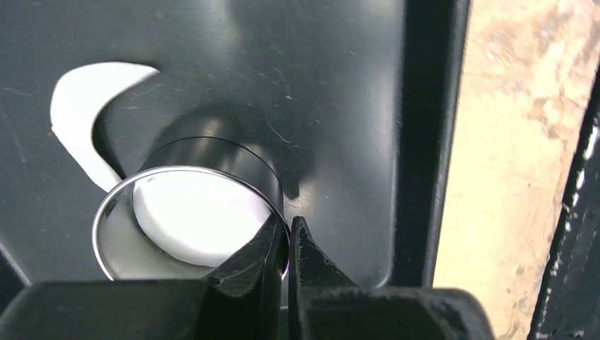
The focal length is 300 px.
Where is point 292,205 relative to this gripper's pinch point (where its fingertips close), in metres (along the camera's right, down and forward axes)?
(0.001, -0.007, 0.015)

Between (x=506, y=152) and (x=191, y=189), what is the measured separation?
16.5cm

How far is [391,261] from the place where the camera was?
0.19 meters

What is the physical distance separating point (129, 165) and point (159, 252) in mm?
47

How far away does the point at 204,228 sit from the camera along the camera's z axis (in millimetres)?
153

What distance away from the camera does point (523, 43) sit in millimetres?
138

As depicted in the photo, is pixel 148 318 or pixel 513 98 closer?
pixel 148 318

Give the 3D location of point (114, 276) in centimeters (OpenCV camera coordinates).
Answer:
(-8.1, 4.4, 12.9)

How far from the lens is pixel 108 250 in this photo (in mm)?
129

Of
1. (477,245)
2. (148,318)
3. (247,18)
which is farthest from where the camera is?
(477,245)

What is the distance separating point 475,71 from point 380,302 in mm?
144

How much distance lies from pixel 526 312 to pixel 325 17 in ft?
0.84

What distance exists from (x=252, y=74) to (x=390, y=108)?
0.07m

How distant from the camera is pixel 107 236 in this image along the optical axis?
0.424 feet

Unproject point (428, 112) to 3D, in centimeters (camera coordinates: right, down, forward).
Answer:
(5.3, -2.6, 13.1)

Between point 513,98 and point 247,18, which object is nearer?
point 247,18

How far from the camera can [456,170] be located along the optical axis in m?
0.17

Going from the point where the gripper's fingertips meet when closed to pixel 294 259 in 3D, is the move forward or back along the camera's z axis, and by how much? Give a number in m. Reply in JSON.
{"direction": "back", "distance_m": 0.057}

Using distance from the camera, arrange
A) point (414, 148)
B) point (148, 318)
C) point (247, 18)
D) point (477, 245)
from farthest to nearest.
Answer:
point (477, 245), point (414, 148), point (247, 18), point (148, 318)

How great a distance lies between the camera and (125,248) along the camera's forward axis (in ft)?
0.46

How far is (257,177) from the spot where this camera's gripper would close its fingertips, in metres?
0.03

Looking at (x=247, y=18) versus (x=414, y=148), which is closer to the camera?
(x=247, y=18)

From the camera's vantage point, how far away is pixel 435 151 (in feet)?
0.44

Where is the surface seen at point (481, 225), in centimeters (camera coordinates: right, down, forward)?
(10.8, 3.2, 18.5)

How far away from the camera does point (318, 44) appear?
5.05 inches

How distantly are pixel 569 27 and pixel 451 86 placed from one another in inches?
2.88

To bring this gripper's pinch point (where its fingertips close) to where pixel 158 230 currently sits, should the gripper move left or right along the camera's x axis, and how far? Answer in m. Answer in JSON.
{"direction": "left", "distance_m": 0.065}
